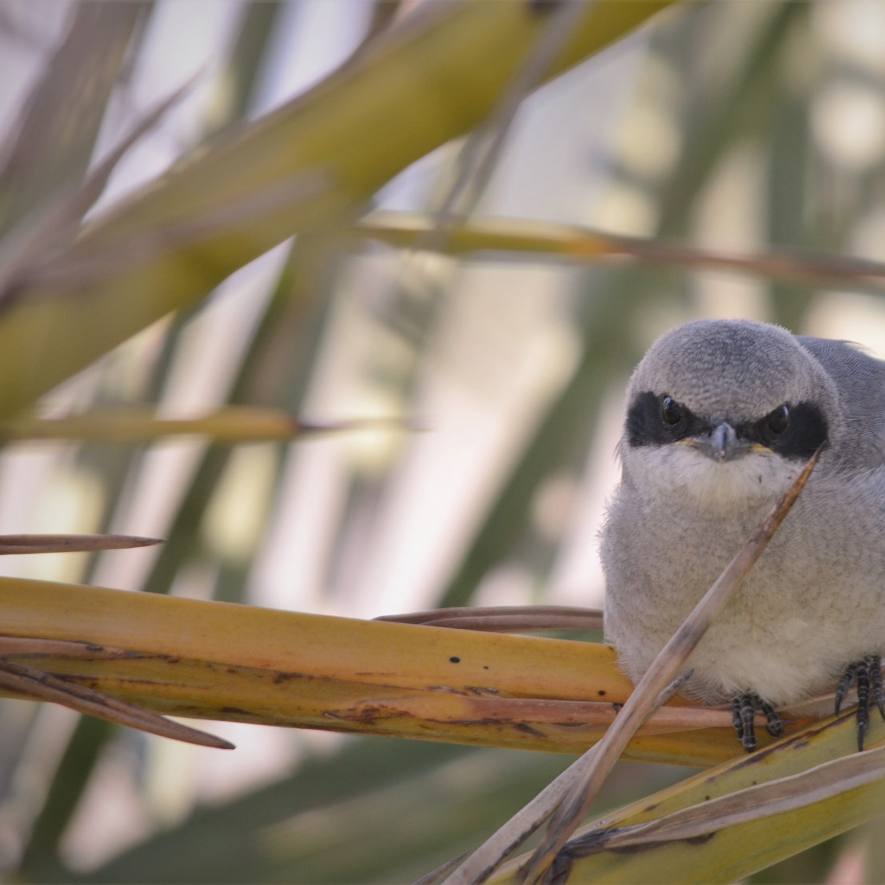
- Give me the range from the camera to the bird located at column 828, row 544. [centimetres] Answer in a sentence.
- The range from the camera to the bird located at column 828, row 544 is 25.3 cm.
